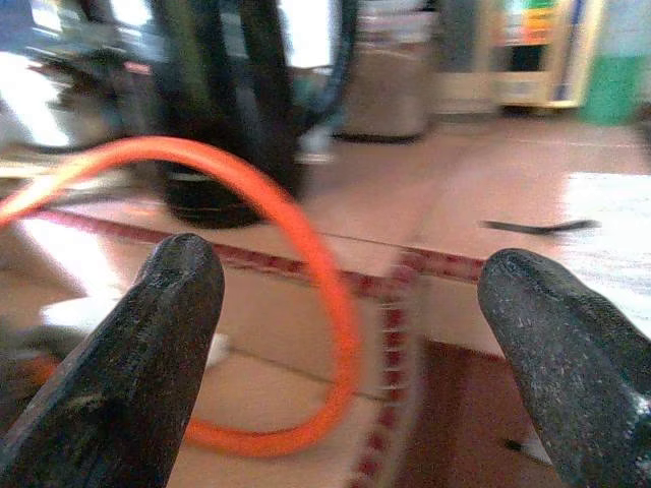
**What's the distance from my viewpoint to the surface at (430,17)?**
It's about 0.48 m away.

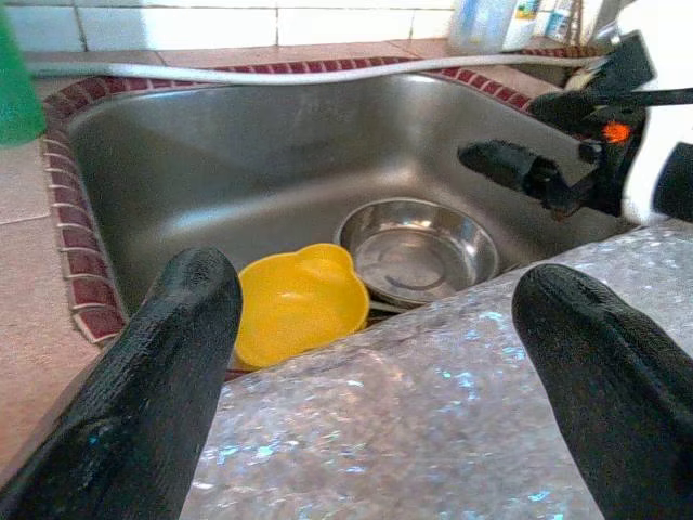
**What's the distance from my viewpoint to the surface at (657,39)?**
It's about 0.20 m away.

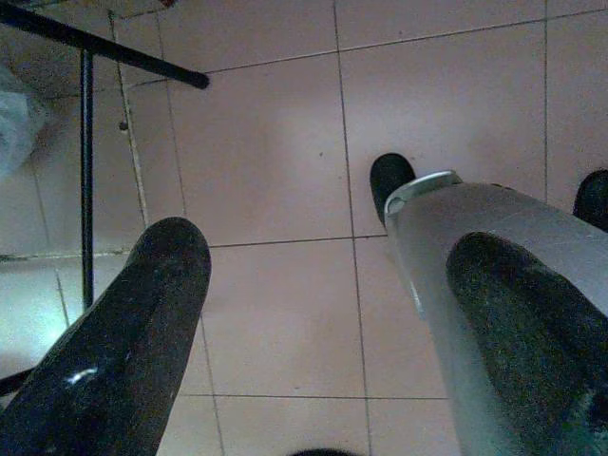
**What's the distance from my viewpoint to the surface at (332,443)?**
It's about 0.71 m away.

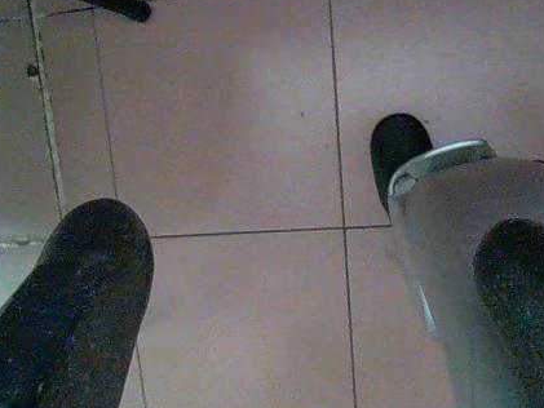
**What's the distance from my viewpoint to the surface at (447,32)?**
It's about 0.57 m away.

